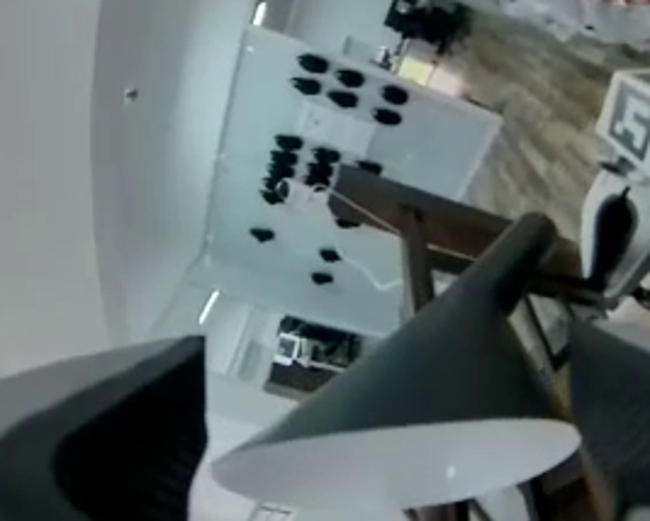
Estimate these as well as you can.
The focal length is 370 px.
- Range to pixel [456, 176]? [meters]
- 3.57 meters.
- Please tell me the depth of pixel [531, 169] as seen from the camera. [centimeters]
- 247 centimeters.
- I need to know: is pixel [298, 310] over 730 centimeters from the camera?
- No.
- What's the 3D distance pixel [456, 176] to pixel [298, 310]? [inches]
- 90 inches.
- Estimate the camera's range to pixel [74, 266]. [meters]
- 1.78 meters.
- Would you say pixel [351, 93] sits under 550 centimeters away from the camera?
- Yes.
